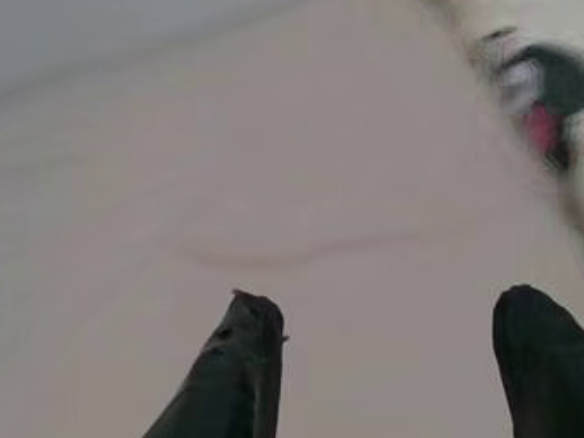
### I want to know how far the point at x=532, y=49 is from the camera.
Roughly 0.643 metres from the viewpoint.

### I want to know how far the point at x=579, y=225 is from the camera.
Roughly 0.556 metres from the viewpoint.

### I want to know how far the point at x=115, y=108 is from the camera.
Roughly 0.899 metres from the viewpoint.

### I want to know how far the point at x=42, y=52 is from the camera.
Roughly 0.993 metres from the viewpoint.

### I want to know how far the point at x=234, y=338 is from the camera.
Roughly 0.090 metres from the viewpoint.

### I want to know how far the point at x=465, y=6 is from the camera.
Roughly 0.755 metres from the viewpoint.

